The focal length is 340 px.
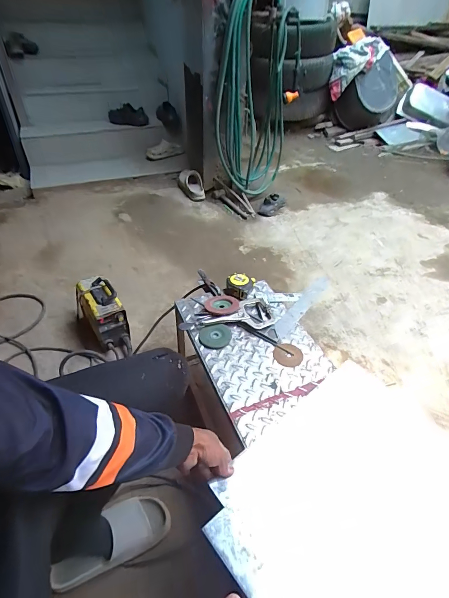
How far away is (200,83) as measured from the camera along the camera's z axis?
1.946 meters

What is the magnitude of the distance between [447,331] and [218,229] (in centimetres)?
118.3

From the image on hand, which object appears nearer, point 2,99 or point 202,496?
point 202,496

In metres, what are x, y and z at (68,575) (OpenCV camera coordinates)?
(-0.328, 0.581, 0.694)

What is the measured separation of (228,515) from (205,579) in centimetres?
33.4

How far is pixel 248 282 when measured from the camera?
101.4cm

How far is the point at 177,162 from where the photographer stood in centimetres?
251.4

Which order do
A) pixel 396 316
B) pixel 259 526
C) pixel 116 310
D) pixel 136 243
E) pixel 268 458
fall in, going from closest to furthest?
pixel 259 526, pixel 268 458, pixel 116 310, pixel 396 316, pixel 136 243

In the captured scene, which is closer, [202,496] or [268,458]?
[268,458]

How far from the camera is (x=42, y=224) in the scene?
1.691 metres

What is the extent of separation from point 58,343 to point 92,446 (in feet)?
3.136

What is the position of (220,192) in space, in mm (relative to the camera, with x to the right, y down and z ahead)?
(-25, -678, 2149)

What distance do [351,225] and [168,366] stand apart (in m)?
1.846

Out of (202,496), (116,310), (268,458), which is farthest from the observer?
(116,310)

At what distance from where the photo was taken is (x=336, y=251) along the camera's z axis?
1.840 meters

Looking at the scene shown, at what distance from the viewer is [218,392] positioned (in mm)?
769

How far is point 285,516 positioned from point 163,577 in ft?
1.259

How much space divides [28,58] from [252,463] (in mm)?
2531

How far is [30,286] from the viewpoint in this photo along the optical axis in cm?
146.6

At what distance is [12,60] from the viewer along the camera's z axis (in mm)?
2098

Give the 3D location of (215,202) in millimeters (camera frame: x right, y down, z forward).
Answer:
(-60, -615, 2160)

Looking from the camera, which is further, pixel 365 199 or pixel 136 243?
pixel 365 199

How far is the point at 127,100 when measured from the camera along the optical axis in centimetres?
222.4
